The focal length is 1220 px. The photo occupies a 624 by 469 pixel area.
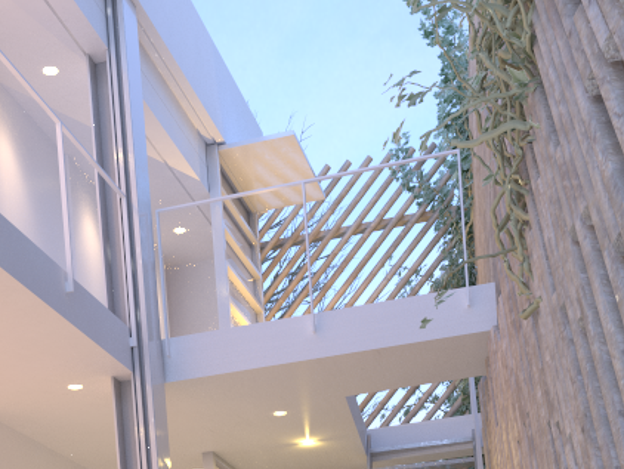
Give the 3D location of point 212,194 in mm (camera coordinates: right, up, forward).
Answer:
(-463, 167, 6293)

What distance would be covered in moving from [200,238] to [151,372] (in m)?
2.06

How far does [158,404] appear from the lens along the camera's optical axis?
4.74 m

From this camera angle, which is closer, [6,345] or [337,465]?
[6,345]

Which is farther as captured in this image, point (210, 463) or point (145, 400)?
point (210, 463)

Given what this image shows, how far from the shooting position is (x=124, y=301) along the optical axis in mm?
4923

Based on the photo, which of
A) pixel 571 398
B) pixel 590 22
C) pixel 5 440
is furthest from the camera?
pixel 5 440

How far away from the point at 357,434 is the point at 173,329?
4.90 ft

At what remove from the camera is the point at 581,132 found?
1.85 metres

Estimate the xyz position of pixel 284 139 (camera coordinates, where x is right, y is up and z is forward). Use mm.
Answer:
(-128, 389, 6342)

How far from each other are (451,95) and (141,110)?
1996 mm

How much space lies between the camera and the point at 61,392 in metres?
4.88

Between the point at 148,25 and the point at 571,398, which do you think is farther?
the point at 148,25

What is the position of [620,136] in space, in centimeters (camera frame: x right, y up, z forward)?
(33, 9, 150)

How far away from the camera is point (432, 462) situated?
6053 millimetres

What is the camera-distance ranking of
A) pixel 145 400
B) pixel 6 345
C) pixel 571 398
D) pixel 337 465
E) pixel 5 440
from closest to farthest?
pixel 571 398 < pixel 6 345 < pixel 145 400 < pixel 5 440 < pixel 337 465

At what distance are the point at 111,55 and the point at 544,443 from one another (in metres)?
3.10

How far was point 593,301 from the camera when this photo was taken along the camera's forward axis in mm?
1848

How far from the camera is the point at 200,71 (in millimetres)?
6131

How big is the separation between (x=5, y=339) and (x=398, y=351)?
1.43m

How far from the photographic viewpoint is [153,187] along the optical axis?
620 centimetres

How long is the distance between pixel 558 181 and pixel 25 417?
135 inches

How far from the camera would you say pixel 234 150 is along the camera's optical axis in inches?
251
